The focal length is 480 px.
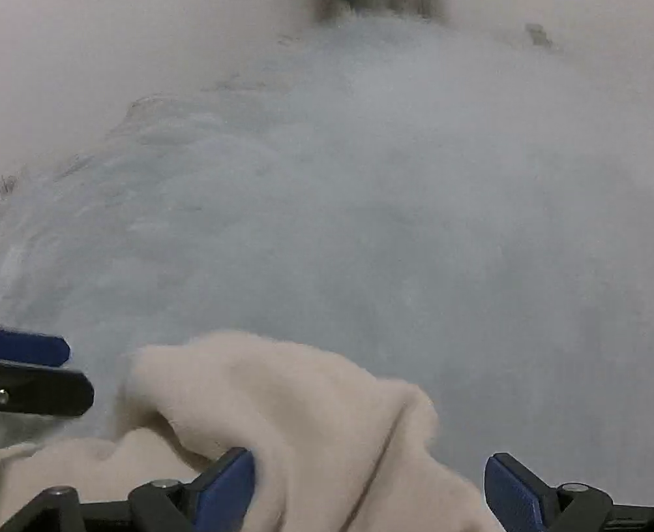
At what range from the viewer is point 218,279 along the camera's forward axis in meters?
0.311

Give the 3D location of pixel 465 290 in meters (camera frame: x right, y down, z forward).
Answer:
(0.080, 0.013, 0.276)

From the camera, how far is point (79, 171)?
1.731ft

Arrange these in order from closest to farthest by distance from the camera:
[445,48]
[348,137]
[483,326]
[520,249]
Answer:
1. [483,326]
2. [520,249]
3. [348,137]
4. [445,48]

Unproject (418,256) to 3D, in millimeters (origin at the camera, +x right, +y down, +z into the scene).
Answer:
(57, -7, 306)

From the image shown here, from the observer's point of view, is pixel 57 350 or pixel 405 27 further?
pixel 405 27

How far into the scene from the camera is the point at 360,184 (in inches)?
15.73

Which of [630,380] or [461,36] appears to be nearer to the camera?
[630,380]

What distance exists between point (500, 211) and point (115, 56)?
4.553 feet

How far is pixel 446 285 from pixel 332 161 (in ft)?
0.693

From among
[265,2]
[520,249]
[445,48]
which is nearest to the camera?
[520,249]

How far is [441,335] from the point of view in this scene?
0.808 feet

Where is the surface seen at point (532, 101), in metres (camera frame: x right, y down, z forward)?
(0.266, -0.230, 0.589)

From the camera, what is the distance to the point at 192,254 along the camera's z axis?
33.9 centimetres

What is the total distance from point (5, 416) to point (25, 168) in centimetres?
115.5

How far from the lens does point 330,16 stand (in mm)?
2316

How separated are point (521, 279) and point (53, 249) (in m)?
0.374

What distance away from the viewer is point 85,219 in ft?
1.370

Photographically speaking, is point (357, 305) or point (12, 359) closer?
point (12, 359)

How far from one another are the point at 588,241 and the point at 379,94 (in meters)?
0.403

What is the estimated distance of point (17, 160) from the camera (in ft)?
3.610

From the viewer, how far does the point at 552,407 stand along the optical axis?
0.654ft

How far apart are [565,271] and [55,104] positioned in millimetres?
1363
